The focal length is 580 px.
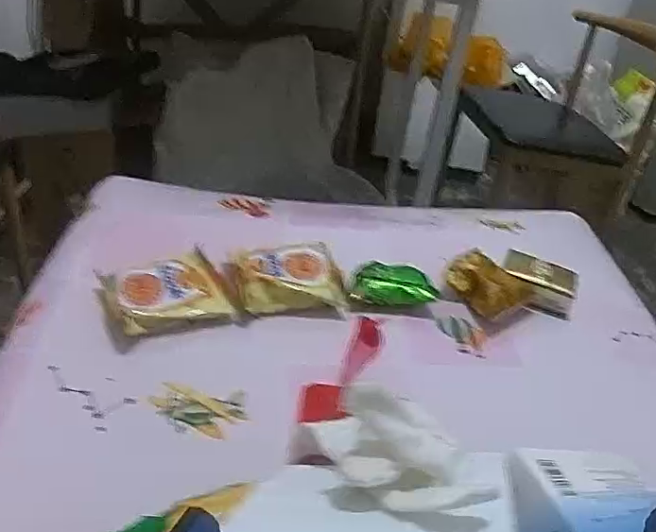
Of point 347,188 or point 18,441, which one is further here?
point 347,188

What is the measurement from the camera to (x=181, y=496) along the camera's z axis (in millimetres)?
325

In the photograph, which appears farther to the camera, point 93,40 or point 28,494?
point 93,40

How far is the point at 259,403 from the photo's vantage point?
0.398 m

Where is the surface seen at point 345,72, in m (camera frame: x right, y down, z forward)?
(0.034, -0.556, 1.608)

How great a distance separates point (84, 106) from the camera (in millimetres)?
1202

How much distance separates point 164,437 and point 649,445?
361 millimetres

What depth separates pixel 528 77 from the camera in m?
1.976

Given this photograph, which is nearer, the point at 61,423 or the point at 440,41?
the point at 61,423

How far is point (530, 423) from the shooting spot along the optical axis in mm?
399

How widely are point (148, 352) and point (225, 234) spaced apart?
0.179 metres

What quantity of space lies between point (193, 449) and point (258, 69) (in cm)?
135.6

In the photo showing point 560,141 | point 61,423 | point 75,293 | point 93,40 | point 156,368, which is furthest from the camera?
point 93,40

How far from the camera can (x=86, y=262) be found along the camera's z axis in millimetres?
526

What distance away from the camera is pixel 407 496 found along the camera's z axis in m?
0.244

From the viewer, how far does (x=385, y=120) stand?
189.1 cm

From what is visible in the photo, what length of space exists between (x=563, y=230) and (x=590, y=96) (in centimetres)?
105.1

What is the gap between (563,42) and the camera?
7.243 ft

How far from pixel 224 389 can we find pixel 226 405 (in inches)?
0.58

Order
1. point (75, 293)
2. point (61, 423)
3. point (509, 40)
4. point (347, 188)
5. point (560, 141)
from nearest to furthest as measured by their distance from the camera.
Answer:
point (61, 423) < point (75, 293) < point (560, 141) < point (347, 188) < point (509, 40)

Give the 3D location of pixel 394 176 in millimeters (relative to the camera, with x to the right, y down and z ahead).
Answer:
(196, -275, 1753)

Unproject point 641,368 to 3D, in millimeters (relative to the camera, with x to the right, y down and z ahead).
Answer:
(284, 88, 470)

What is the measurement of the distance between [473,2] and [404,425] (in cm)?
91.3
